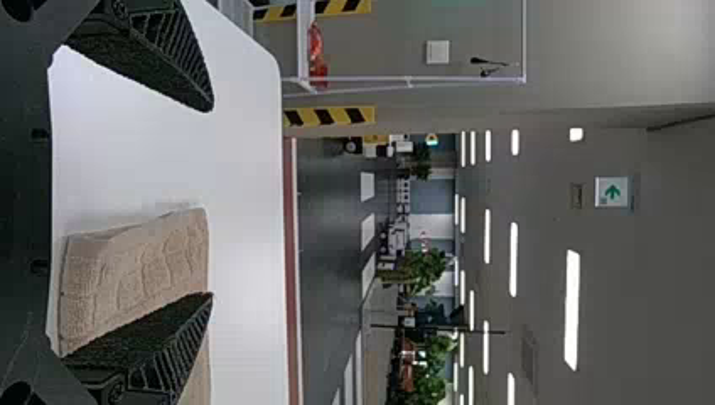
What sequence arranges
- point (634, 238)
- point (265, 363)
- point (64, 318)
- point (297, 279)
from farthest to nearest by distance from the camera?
point (297, 279) > point (634, 238) > point (265, 363) > point (64, 318)

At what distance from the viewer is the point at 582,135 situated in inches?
143.65

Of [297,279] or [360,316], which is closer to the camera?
[297,279]

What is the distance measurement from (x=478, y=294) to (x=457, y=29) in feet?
25.80

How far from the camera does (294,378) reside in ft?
10.84

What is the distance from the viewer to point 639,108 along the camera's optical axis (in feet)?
6.34

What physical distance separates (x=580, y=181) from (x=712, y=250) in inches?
68.88

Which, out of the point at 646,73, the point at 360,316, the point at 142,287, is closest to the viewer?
the point at 142,287

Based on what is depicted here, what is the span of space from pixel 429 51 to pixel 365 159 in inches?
211.61

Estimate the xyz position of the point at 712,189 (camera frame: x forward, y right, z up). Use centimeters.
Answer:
(205.1, 200.9, 6.3)

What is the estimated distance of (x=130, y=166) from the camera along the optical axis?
323 millimetres

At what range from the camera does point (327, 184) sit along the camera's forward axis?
14.908 feet

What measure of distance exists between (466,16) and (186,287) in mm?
2126

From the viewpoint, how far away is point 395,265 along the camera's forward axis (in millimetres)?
9372

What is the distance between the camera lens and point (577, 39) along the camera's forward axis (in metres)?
1.91

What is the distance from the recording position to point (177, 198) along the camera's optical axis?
38.6cm

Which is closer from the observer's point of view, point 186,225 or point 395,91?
point 186,225

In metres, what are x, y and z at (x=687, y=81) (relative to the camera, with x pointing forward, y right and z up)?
(1.837, 1.672, 0.605)

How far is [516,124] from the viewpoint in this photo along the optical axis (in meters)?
2.39

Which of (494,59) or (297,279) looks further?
(297,279)

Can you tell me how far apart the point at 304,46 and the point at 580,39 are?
4.771 feet

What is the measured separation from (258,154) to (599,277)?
371.9 cm

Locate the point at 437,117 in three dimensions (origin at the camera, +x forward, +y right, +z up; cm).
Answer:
(210.0, 45.9, 48.1)
